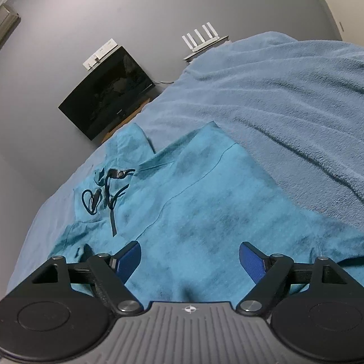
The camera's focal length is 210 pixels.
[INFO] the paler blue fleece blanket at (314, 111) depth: 10.8 inches
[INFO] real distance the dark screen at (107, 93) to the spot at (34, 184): 61.1 inches
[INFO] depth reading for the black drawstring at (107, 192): 21.3 inches
